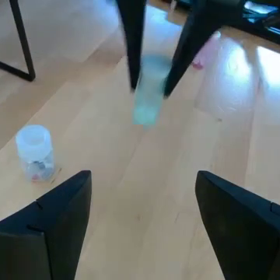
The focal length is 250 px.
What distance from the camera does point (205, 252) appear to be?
26.3 centimetres

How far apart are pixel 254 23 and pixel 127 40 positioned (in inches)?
19.32

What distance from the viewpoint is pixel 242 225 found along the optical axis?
0.073 m

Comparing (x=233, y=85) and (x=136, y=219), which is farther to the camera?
(x=233, y=85)

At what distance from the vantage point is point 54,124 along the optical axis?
31.8 centimetres

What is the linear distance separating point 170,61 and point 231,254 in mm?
153

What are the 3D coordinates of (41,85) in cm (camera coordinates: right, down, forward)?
(-14.4, -8.0, 35.5)

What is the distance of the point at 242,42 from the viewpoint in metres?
0.546

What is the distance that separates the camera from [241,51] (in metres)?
0.525

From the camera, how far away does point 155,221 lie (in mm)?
271

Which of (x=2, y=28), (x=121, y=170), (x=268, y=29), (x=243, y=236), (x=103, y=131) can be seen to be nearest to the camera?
(x=243, y=236)

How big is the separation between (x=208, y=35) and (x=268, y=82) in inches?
14.16

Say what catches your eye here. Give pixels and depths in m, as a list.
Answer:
- white-capped bottle (35, 152): 0.228 m
- held bottle (147, 92): 0.207 m

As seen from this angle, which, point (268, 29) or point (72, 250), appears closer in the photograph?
point (72, 250)

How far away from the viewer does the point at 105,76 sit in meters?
0.394

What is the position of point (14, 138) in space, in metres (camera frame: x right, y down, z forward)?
(-0.153, -0.002, 0.294)

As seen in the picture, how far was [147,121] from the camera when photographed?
23.8 centimetres

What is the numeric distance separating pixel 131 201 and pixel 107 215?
0.032m
